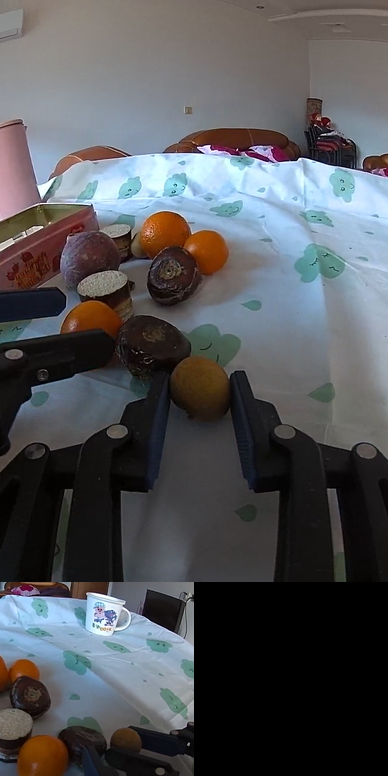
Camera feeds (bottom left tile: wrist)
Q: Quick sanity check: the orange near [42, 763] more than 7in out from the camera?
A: No
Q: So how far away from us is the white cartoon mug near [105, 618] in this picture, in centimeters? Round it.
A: ~44cm
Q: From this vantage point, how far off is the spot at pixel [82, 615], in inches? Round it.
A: ~20in
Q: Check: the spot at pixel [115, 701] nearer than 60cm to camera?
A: Yes
